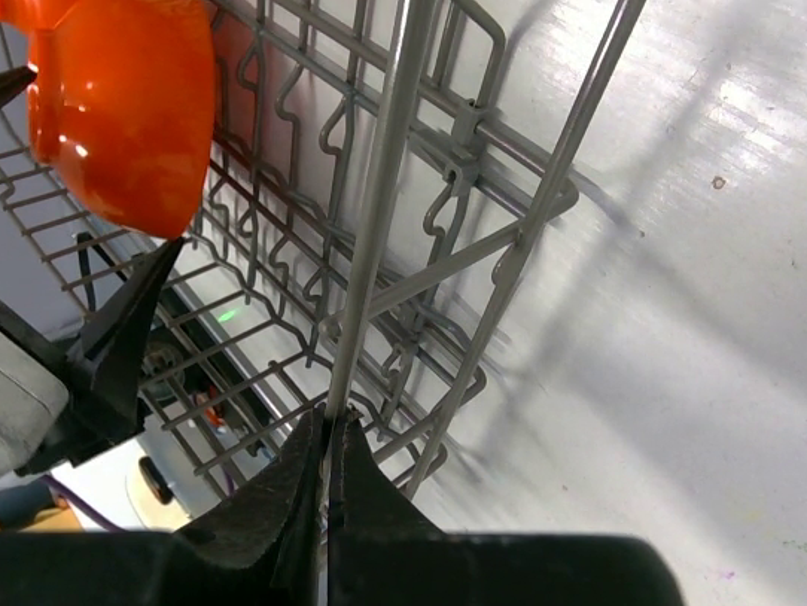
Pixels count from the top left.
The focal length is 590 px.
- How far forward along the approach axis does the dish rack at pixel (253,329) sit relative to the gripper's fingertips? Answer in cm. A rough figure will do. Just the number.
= 15
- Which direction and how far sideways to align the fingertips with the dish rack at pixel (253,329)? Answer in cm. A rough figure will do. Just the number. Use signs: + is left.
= 5
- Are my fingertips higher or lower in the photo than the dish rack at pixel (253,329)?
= lower
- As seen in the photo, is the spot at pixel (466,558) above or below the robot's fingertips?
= below
